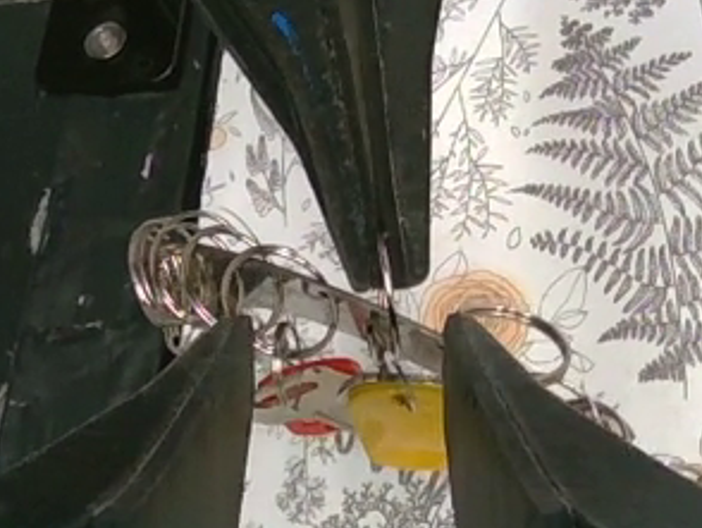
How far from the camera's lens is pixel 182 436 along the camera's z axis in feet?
0.311

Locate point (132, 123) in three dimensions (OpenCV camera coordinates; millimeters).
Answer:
(-97, -63, 415)

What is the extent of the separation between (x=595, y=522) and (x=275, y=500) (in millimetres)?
277

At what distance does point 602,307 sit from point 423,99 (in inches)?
8.63

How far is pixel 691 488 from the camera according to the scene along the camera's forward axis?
3.23 inches

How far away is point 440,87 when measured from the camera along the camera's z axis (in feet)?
1.270

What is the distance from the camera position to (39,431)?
0.366 m

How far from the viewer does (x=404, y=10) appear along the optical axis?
5.10 inches

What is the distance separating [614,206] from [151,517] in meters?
0.300

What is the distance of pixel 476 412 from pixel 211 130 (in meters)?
0.316

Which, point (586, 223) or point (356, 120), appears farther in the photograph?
point (586, 223)

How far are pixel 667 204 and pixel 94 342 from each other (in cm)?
22.8

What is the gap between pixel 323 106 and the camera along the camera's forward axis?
13.5cm

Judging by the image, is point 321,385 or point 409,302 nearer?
point 321,385

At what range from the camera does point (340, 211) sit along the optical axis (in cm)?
14.6

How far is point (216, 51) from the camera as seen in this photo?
1.391 ft

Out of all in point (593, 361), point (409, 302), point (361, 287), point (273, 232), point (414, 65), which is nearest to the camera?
point (414, 65)

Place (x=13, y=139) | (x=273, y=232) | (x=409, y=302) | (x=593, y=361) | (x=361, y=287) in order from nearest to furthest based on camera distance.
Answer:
(x=361, y=287) → (x=593, y=361) → (x=409, y=302) → (x=273, y=232) → (x=13, y=139)

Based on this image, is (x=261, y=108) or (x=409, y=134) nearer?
(x=409, y=134)

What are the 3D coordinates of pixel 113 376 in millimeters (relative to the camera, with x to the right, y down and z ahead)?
(-93, 43, 369)

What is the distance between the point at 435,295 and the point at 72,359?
0.480 feet

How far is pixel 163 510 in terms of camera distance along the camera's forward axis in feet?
0.272

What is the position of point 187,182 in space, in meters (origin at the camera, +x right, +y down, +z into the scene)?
(-0.069, -0.035, 0.397)
